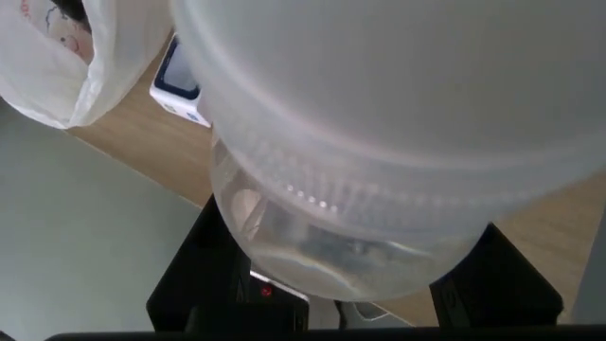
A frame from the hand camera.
Operator: Would you say the spot at pixel (154,135) or the spot at pixel (21,132) is farther from the camera?
Robot: spot at pixel (21,132)
Operator: Please tell me the depth of the spot at pixel (68,180) as seen from the camera. In cm, please. Number only.
Robot: 144.1
Operator: Which lies at a shorter distance from the camera: the spot at pixel (125,147) or the spot at pixel (26,153)?
Robot: spot at pixel (125,147)
Operator: Estimate the distance that separates the spot at pixel (154,135) and the spot at pixel (21,132). In cm, please. Number only.
Robot: 165.6
Operator: I want to know how far the spot at pixel (45,78) is from the camera. In cm, please. Number only.
Robot: 47.2
Operator: How far into the scene is the spot at pixel (127,24), counting from the camera? In cm, please. Number only.
Robot: 46.4
